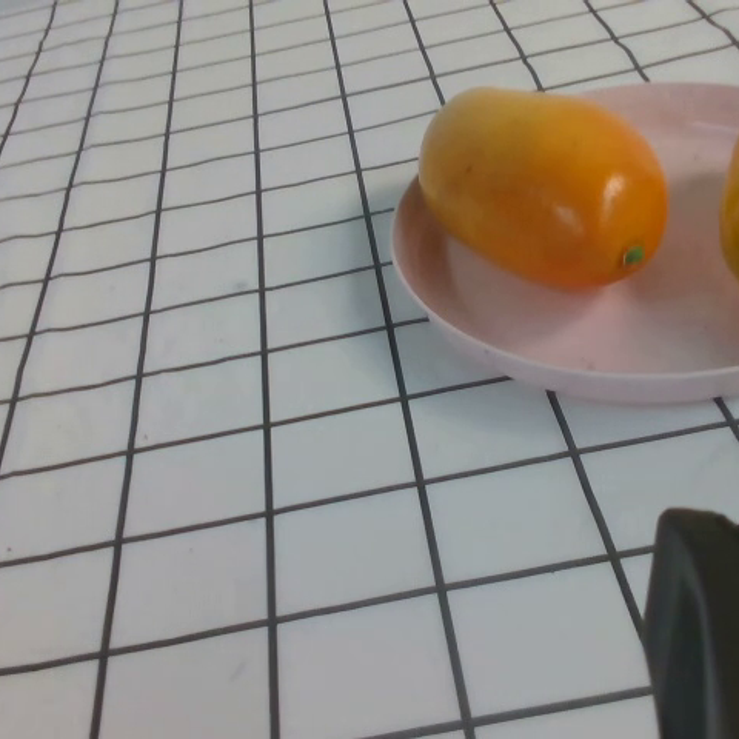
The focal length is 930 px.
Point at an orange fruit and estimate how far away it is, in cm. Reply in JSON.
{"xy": [544, 185], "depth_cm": 29.7}
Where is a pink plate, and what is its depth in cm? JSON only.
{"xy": [621, 362], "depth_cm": 30.1}
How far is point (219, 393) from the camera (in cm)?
32.8
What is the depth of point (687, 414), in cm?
28.2
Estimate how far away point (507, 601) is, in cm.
24.6
